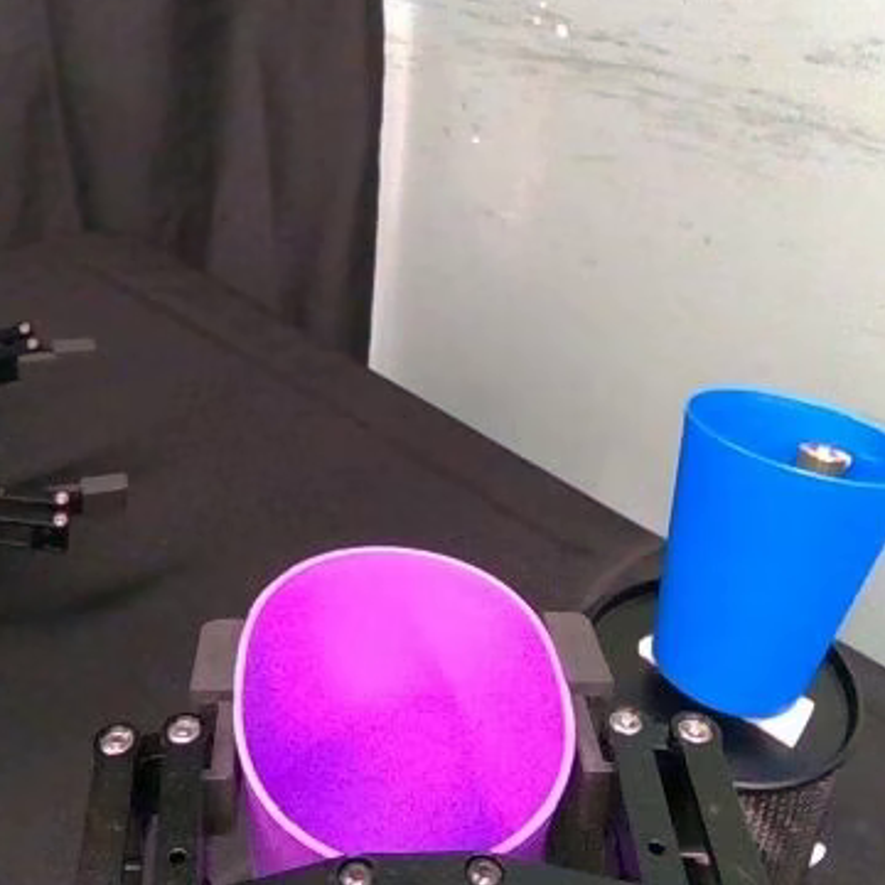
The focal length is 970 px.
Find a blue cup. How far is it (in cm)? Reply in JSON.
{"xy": [775, 542], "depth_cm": 25.4}
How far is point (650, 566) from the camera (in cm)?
49.1
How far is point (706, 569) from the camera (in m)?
0.270
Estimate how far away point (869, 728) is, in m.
0.400
